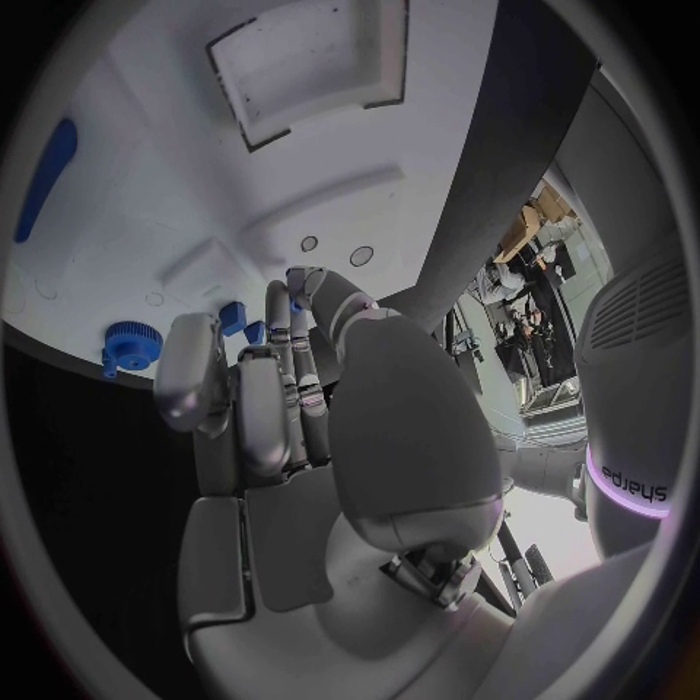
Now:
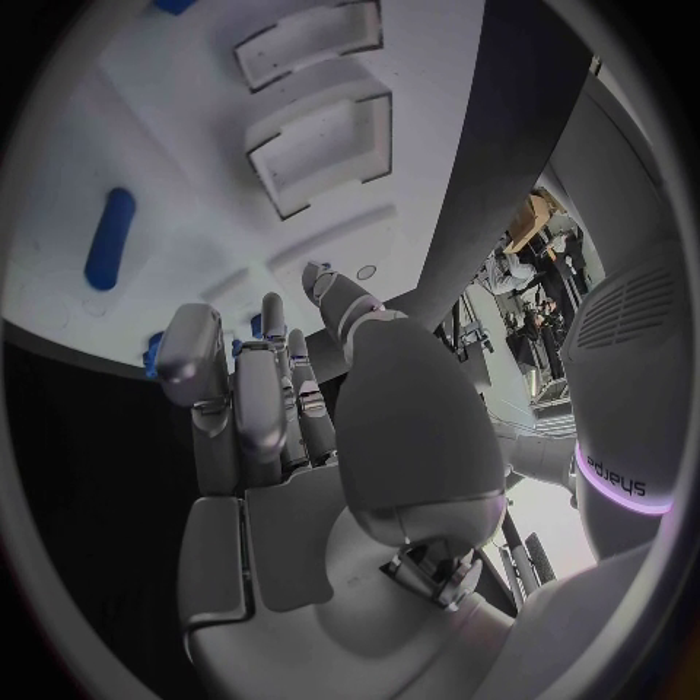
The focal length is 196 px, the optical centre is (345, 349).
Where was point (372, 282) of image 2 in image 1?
[367, 272]
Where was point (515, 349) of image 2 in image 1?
[505, 358]
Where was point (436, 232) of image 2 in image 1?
[443, 216]
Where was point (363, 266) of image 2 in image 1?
[359, 247]
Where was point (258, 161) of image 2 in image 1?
[222, 61]
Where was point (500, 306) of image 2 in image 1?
[490, 316]
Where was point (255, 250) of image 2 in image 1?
[221, 212]
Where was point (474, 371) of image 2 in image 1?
[465, 380]
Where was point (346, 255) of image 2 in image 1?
[338, 230]
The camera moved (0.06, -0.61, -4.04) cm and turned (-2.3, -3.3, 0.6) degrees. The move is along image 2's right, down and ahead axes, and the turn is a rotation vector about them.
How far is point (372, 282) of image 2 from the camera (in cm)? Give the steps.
In image 1: (367, 272)
Lens distortion: too large to triangulate
Depth by eye: about 22.3 cm
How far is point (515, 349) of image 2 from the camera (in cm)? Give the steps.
In image 1: (505, 358)
Lens distortion: too large to triangulate
Depth by eye: about 234.5 cm
